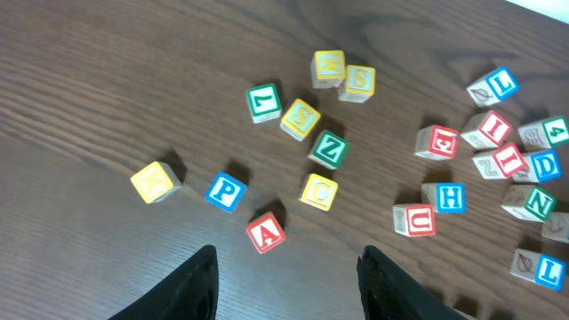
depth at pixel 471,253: 32.5 centimetres.
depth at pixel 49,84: 30.7 centimetres.
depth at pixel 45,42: 31.1 centimetres.
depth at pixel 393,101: 33.5 centimetres.
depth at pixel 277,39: 33.1 centimetres.
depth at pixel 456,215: 32.8 centimetres.
